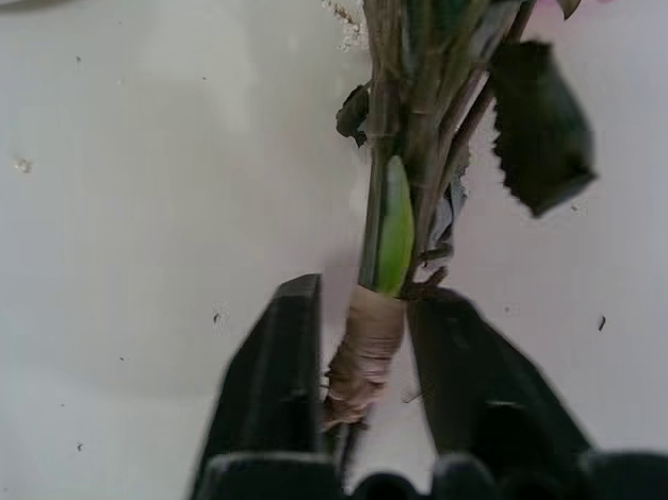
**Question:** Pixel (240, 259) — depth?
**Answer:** 12 cm

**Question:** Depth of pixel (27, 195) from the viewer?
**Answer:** 12 cm

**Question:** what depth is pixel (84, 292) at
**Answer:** 12 cm

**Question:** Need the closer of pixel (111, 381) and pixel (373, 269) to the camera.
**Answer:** pixel (373, 269)

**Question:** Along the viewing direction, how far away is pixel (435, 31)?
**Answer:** 7 cm

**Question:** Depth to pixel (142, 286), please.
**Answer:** 12 cm

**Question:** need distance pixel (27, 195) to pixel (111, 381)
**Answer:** 6 cm

